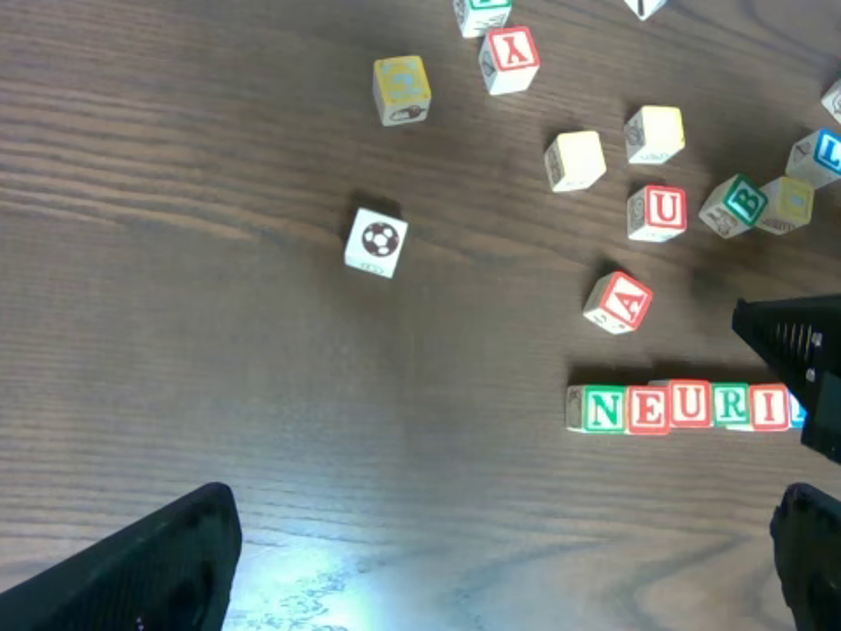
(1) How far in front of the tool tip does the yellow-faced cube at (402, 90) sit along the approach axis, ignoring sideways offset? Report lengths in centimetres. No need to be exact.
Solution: Approx. 31 centimetres.
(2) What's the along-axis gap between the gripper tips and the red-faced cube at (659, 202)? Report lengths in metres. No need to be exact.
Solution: Approx. 0.31 metres.
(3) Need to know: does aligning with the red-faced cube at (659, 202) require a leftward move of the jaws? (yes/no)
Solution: No.
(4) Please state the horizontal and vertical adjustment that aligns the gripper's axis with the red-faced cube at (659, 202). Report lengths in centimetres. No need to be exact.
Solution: Right: 11 centimetres and down: 3 centimetres.
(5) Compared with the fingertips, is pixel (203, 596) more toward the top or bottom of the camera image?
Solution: Bottom.
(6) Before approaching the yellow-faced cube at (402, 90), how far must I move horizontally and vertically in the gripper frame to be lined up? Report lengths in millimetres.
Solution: Left: 63 millimetres and up: 43 millimetres.
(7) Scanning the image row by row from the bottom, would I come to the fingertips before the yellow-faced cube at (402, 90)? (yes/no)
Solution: Yes.
